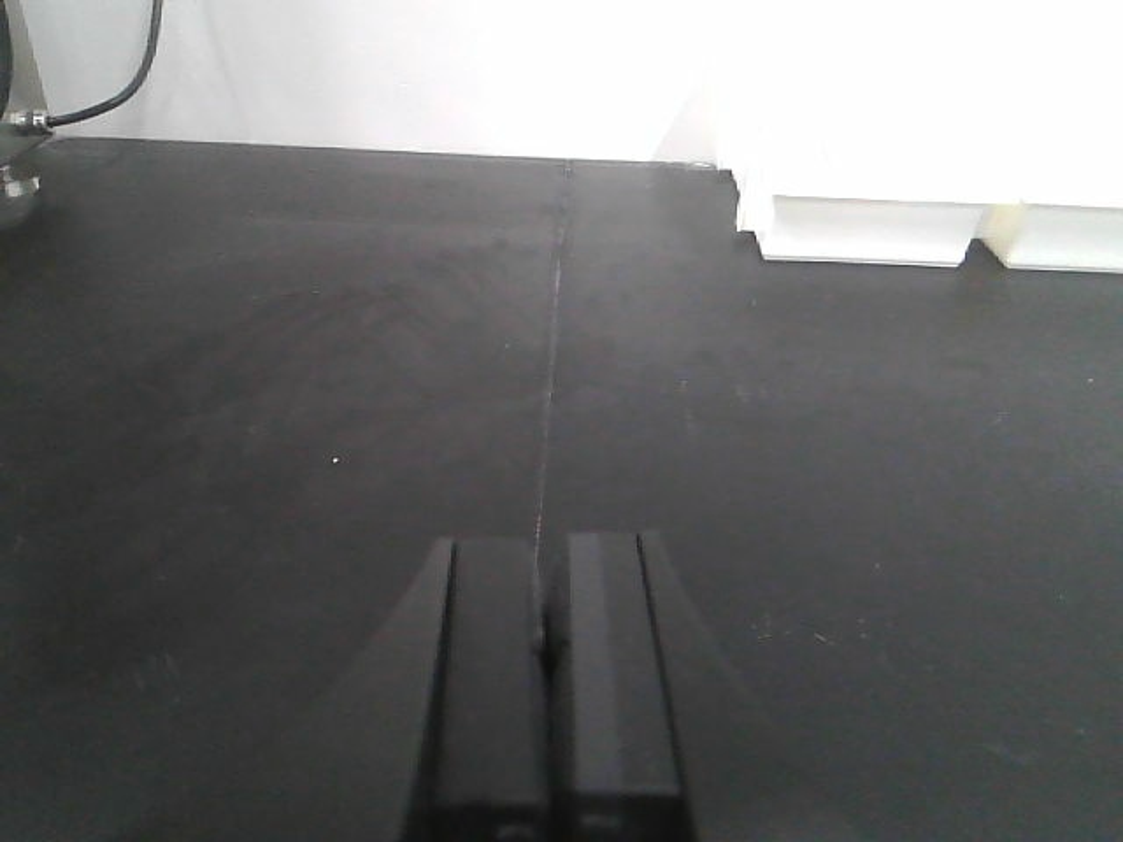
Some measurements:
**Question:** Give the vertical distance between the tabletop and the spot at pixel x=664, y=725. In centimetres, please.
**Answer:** 17.6

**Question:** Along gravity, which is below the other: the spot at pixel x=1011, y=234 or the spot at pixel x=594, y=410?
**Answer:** spot at pixel x=594, y=410

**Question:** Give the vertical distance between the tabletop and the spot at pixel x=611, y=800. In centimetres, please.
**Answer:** 17.7

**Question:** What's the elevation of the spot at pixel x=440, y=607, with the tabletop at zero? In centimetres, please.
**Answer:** 17.0

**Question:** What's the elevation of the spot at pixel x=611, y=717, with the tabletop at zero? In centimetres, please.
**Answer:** 17.5

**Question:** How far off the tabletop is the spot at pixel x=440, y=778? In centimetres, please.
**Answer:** 17.4

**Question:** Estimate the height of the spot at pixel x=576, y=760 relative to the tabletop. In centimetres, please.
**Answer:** 17.6

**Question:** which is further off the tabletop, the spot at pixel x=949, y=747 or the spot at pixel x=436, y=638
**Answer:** spot at pixel x=436, y=638

